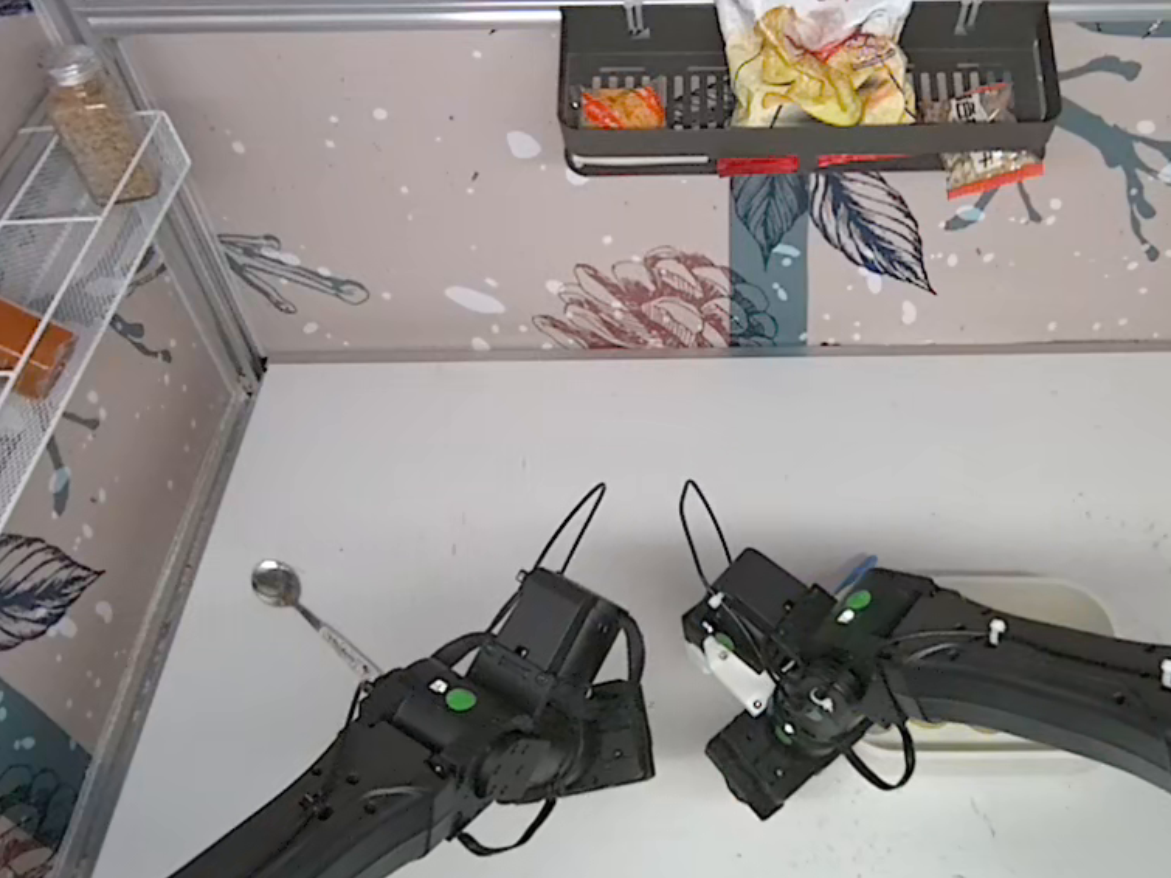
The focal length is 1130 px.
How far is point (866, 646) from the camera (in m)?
0.63
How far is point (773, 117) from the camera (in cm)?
88.5
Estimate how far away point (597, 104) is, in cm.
92.5
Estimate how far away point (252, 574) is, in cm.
103.6
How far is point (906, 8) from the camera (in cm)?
87.5
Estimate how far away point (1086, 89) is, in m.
1.05
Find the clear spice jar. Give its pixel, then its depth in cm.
(104, 121), 85.8 cm
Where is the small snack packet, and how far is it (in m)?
(962, 174), 0.913 m
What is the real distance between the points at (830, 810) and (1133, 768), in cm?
41.0
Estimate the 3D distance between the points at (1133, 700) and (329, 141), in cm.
90.0
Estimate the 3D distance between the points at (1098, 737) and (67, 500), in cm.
86.1
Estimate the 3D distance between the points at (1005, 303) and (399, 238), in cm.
64.7
